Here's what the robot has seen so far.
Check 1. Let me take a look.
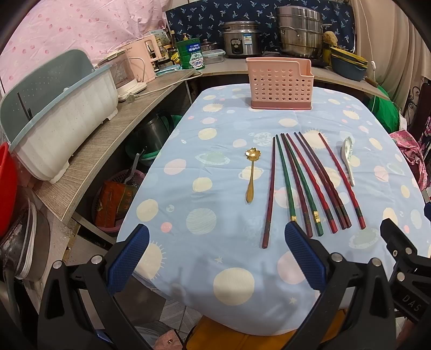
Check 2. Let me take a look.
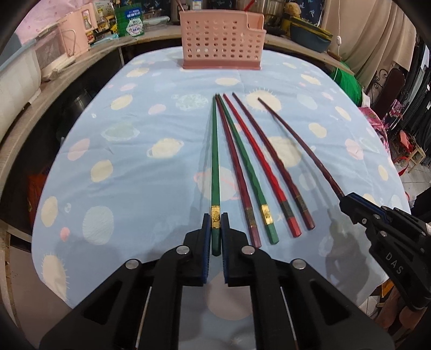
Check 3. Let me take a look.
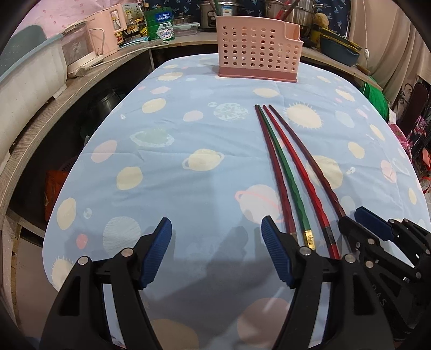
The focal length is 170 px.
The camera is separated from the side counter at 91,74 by 30.4 centimeters.
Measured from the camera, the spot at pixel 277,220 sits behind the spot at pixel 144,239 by 5.8 centimeters.
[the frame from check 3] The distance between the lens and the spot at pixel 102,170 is 18.6 centimeters.
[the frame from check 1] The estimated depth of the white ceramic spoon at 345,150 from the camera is 27.3 centimeters.
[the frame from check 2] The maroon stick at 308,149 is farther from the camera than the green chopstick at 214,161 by 2.8 centimeters.
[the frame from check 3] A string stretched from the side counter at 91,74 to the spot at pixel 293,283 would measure 57.2 centimeters.
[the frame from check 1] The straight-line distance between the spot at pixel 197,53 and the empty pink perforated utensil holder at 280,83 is 55.0 centimeters.
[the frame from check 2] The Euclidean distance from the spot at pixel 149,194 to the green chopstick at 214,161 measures 7.8 centimeters.
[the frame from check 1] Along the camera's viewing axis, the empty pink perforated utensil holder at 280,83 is 37.2 centimeters out.
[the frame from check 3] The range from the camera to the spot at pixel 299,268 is 6.5 centimeters.
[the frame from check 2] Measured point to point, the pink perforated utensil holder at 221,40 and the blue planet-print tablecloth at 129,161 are 30.8 centimeters apart.
